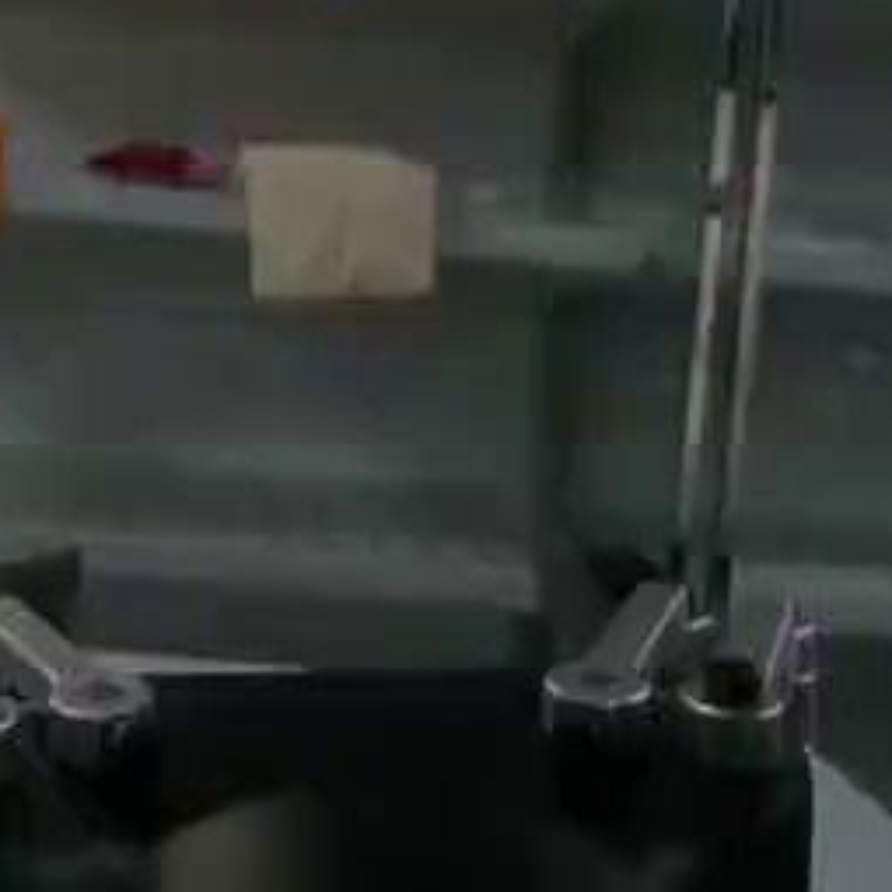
For the cream cloth located at column 337, row 197, the width is 7.5 inches.
The camera sees the cream cloth located at column 337, row 197 at a depth of 46.8 inches.
